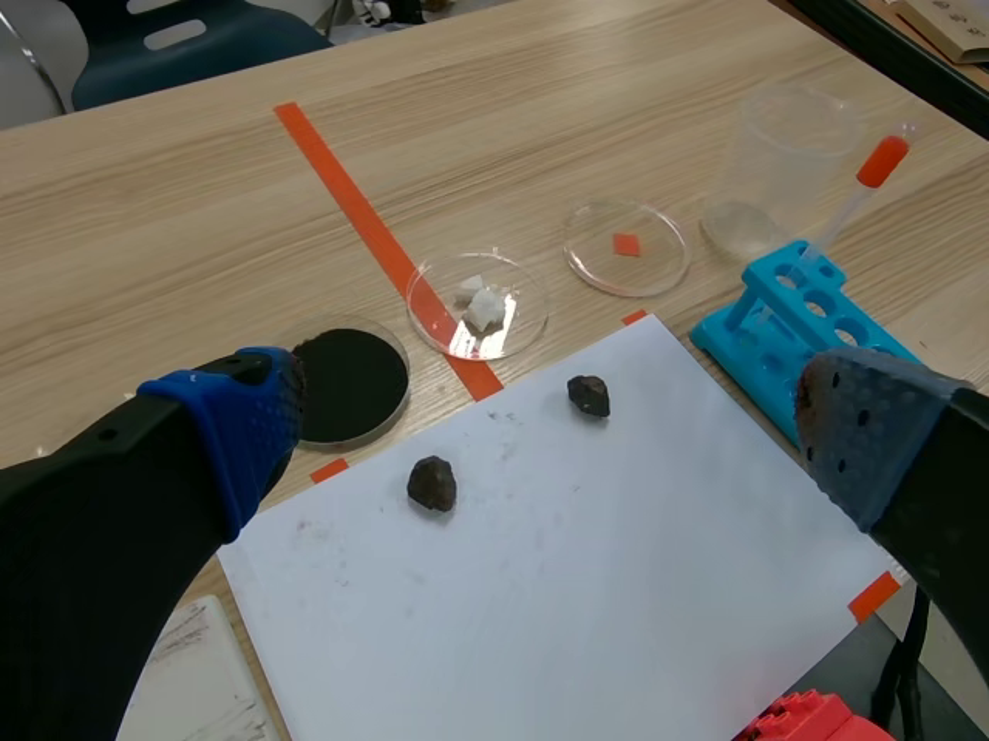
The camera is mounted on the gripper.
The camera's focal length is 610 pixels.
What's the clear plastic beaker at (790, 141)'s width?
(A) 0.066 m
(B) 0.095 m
A
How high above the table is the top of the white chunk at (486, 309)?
0.016 m
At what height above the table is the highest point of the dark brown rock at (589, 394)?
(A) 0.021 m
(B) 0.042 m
A
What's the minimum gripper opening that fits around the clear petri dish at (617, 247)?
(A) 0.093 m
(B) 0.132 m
A
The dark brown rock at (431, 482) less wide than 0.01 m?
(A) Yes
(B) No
B
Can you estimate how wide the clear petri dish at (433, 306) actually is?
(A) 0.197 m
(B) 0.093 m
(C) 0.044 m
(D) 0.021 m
B
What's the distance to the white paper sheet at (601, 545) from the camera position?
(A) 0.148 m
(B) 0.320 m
B
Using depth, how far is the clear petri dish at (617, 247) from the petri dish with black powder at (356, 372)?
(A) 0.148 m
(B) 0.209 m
B
